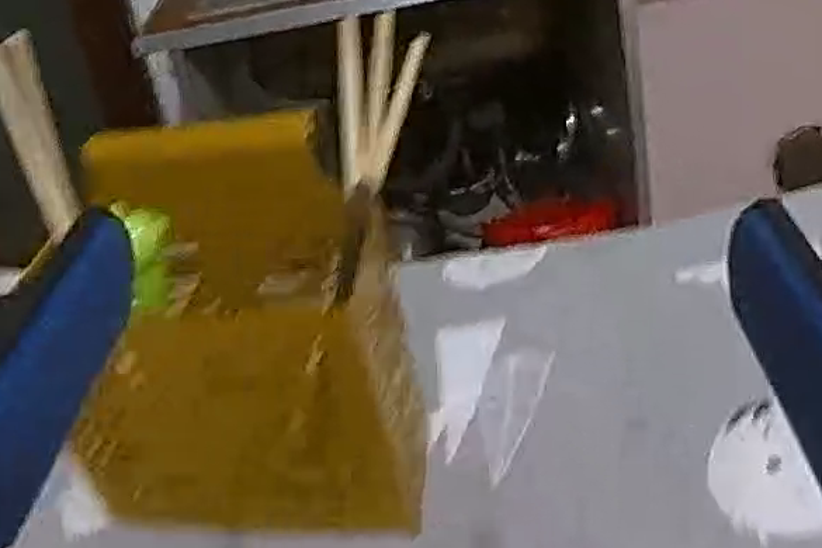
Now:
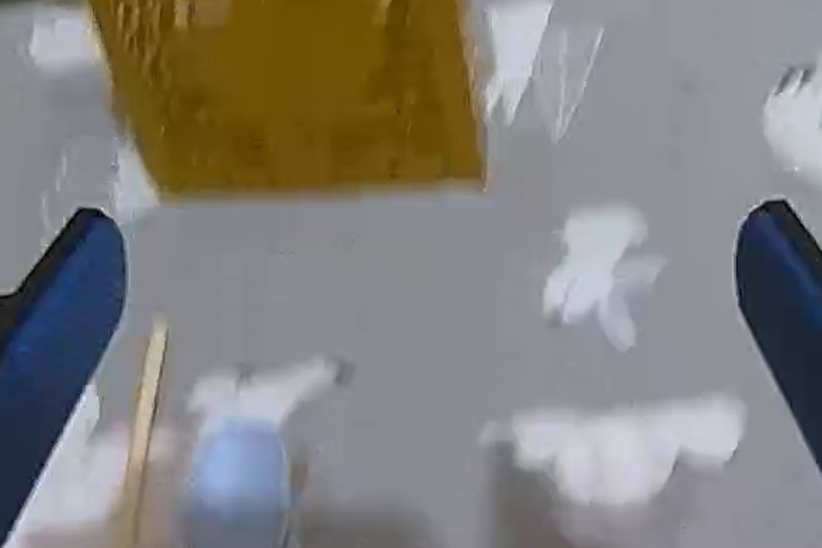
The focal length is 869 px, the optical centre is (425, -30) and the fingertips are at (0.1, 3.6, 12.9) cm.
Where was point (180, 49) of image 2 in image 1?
[112, 405]
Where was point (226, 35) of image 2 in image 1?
[150, 410]
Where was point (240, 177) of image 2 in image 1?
[182, 513]
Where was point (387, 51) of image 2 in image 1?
[311, 427]
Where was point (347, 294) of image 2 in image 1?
out of view
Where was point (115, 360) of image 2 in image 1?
out of view
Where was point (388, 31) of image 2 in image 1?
[311, 410]
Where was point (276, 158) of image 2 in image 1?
[213, 503]
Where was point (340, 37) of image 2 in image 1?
[262, 417]
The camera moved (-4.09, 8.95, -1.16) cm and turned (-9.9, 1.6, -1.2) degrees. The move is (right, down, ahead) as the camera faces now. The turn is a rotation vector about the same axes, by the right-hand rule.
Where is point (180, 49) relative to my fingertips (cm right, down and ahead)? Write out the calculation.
Match in image 1: (112, 405)
Lens distortion: too large to triangulate
Depth ~ 33.7 cm
Right of the camera ~ -9.8 cm
Down from the camera ~ 3.2 cm
Offset = (right, down, depth) - fingertips = (-9.8, 3.2, 33.7) - (0.1, 3.6, 12.9) = (-9.9, -0.4, 20.8) cm
Is that point where the fingertips would close? no
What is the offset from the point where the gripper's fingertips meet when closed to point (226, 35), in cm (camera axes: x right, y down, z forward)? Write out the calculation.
Match in image 1: (150, 410)
Lens distortion: too large to triangulate
Depth ~ 33.2 cm
Right of the camera ~ -7.8 cm
Down from the camera ~ 2.6 cm
Offset = (right, down, depth) - fingertips = (-7.8, 2.6, 33.2) - (0.1, 3.6, 12.9) = (-7.9, -1.0, 20.3) cm
Is that point where the fingertips would close? no
